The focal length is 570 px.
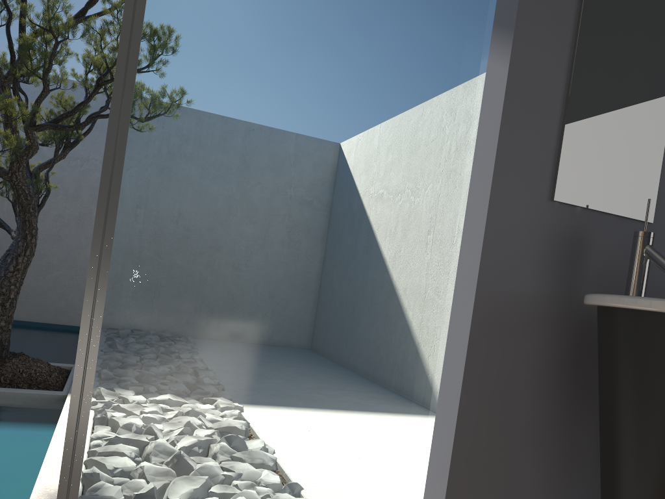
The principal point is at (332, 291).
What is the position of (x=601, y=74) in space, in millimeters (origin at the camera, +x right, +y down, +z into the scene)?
(713, -574, 1522)

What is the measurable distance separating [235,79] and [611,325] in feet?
3.24

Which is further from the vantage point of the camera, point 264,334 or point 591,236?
point 591,236

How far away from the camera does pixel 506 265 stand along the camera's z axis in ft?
4.82

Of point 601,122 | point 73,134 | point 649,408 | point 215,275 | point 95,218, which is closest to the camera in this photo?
point 649,408

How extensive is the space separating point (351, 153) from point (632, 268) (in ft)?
2.53

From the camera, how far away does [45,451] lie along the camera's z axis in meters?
2.68

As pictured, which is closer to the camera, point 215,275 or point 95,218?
point 95,218

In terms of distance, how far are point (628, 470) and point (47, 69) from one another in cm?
312

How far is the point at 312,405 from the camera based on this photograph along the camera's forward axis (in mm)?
1435

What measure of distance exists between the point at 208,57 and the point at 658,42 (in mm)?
1221

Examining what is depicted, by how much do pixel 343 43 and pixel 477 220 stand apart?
552 mm

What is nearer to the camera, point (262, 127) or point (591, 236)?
point (262, 127)

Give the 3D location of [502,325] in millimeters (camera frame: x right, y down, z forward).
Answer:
(439, 87, 1478)

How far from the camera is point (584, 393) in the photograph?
1586 mm

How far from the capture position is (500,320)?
147cm

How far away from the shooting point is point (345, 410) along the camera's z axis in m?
1.47

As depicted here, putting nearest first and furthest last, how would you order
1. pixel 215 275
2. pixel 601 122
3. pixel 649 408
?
pixel 649 408 → pixel 215 275 → pixel 601 122

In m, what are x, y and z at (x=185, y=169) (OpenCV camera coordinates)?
(-0.33, -0.27, 1.29)

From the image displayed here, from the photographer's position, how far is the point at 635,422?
3.71 ft

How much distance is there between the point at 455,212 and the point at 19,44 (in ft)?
9.43

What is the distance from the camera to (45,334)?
600 centimetres

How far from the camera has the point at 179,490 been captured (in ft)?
4.38
